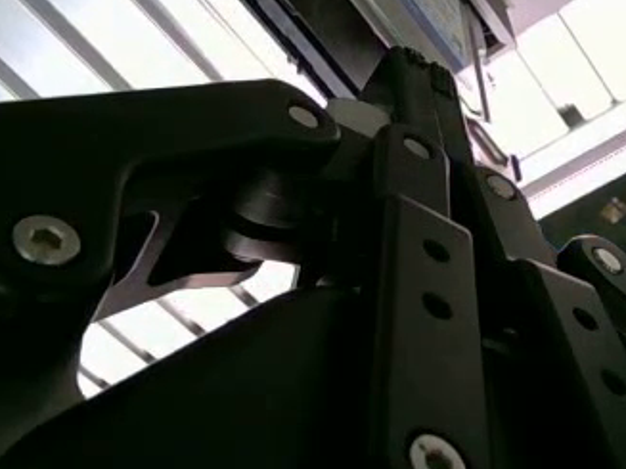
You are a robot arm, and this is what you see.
Prompt: Which of pixel column 602, row 280 and pixel column 121, row 343 is at the front, depth-wise? Format: JSON
Response: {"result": "pixel column 602, row 280"}

Prompt: Pixel column 550, row 102: less than 20 centimetres from camera? Format: JSON
Response: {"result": false}

Prompt: Tell me: pixel column 4, row 133 or pixel column 265, row 44, which is nearer the camera? Format: JSON
Response: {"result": "pixel column 4, row 133"}

Prompt: Say which is nearer to the lens: pixel column 425, row 230 or pixel column 156, row 414. Format: JSON
Response: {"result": "pixel column 156, row 414"}

